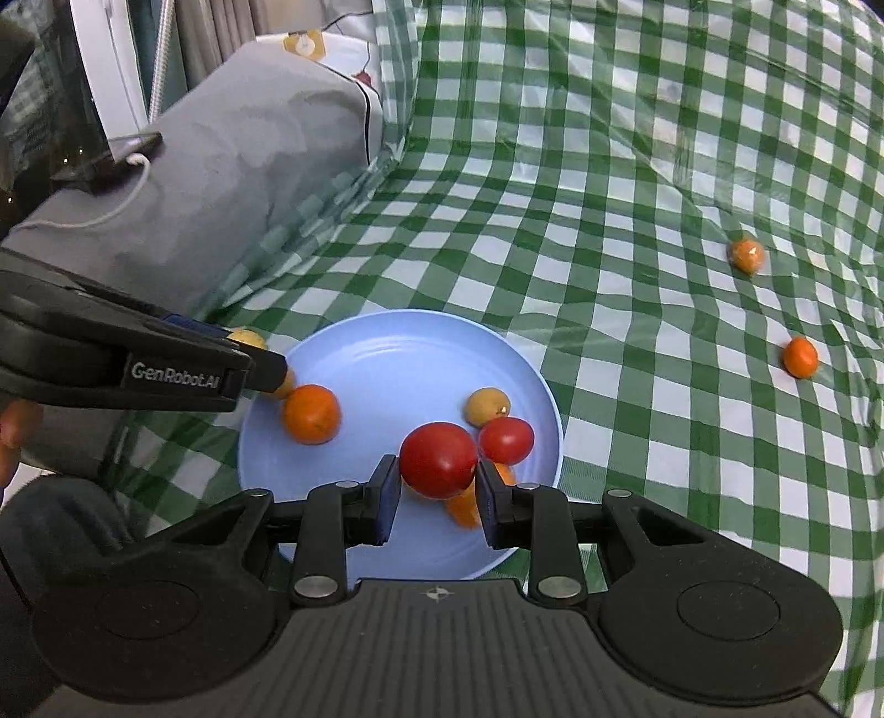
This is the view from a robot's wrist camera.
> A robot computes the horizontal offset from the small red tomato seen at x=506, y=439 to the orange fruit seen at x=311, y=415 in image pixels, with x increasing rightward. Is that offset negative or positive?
negative
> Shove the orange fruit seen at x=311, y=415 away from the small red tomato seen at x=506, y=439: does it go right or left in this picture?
left
